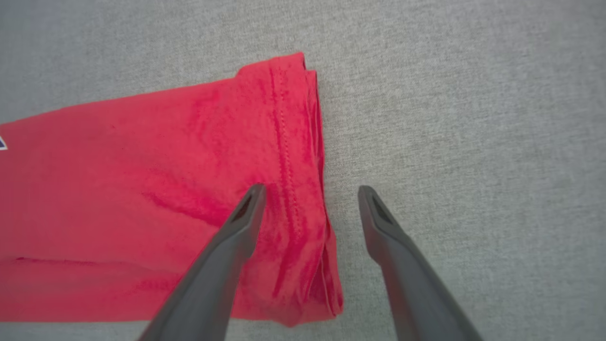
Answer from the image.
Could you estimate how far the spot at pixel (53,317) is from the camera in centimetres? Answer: 15.0 centimetres, roughly.
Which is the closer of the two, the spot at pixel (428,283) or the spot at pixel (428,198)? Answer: The spot at pixel (428,283) sits closer.
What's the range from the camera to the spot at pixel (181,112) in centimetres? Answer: Its depth is about 13.1 centimetres.
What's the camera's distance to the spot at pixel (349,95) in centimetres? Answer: Its depth is about 12.4 centimetres.
